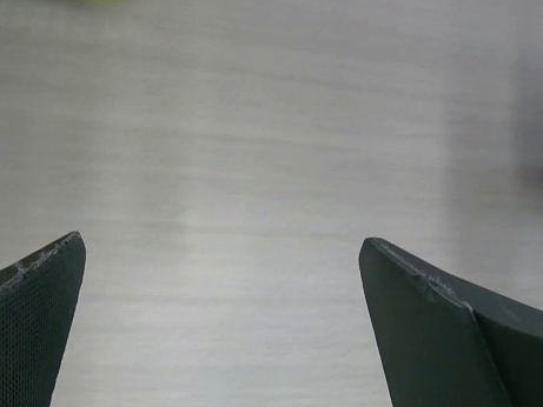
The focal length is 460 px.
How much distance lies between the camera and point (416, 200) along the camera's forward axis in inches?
19.51

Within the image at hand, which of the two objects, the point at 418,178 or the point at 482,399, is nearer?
the point at 482,399

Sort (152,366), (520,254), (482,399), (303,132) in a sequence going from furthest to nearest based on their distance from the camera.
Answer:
1. (520,254)
2. (303,132)
3. (152,366)
4. (482,399)

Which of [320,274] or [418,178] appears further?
[418,178]

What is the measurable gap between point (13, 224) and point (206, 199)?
0.17 meters

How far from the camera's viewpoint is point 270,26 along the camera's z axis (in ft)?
1.48

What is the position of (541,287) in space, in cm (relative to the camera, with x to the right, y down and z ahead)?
(30.0, 9.4, 53.9)

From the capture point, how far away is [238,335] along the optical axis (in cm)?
43.9

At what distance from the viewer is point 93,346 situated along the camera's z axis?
40.1 centimetres

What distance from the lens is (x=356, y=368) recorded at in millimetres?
474

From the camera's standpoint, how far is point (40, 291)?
10.8 centimetres

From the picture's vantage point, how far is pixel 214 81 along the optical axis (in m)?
0.43

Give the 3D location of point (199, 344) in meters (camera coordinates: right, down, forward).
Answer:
(-0.067, 0.130, 0.428)

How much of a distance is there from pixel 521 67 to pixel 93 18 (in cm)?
46.4

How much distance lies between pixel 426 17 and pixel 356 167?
0.19 meters

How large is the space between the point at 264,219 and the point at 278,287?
0.07 metres

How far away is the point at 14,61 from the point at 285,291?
324mm

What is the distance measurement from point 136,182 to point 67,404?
0.663 feet

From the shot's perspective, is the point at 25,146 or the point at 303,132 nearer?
the point at 25,146

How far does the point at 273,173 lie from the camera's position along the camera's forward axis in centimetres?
45.1

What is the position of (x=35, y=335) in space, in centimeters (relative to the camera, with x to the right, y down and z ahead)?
(-5.5, 3.1, 10.6)

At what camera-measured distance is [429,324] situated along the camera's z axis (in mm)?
103

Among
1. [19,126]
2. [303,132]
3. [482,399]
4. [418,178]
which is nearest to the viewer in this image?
[482,399]
